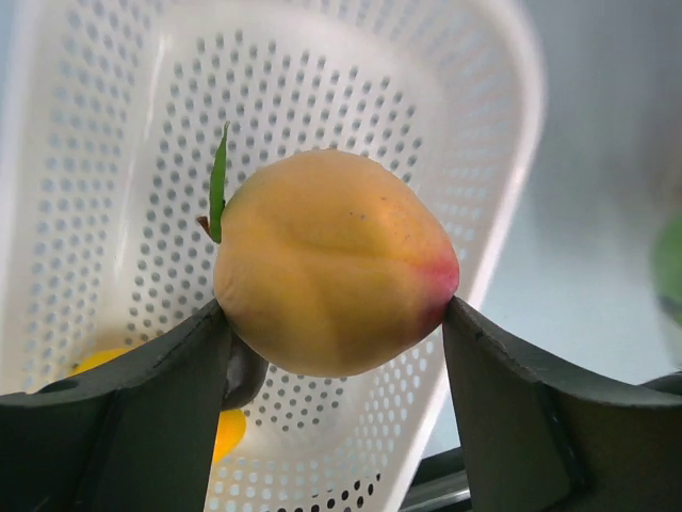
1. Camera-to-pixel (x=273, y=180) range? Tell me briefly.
The distance from the camera to pixel (x=273, y=180) is 124 mm.
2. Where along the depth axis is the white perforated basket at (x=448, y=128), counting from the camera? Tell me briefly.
The white perforated basket at (x=448, y=128) is at a depth of 266 mm.
